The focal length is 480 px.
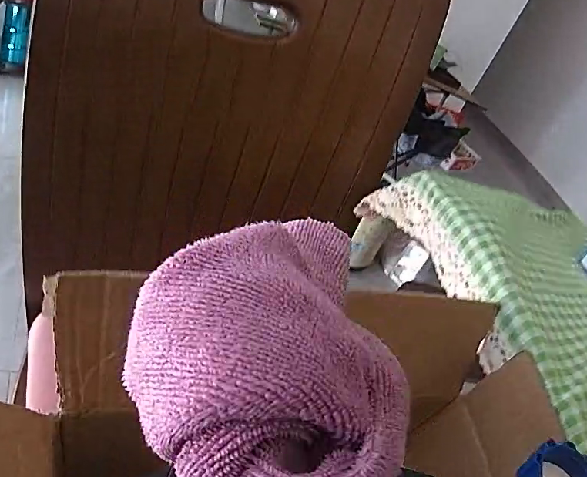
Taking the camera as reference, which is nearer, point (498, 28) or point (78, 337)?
point (78, 337)

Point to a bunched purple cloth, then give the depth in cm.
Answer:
(266,356), 8.3 cm

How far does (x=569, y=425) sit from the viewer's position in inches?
10.07

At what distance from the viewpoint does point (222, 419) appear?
0.255 ft

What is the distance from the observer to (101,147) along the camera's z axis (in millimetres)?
407

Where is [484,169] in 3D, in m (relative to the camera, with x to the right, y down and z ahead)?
(1.256, -0.488, 2.963)

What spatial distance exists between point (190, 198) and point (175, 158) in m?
0.050

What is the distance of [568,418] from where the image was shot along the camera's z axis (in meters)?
0.259

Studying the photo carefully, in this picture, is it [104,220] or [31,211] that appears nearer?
[31,211]

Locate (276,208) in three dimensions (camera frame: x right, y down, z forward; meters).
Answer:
(-0.018, -0.033, 0.518)

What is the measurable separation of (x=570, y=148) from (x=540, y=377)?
350.5 cm

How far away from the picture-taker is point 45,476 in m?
0.192

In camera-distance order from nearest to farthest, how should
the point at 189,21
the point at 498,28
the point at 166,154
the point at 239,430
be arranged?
the point at 239,430
the point at 189,21
the point at 166,154
the point at 498,28

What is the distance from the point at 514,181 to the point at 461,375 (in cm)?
313.8

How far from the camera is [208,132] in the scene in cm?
44.5

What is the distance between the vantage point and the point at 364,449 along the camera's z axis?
0.272 ft

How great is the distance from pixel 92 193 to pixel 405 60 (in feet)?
1.113

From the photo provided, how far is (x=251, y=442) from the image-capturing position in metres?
0.078
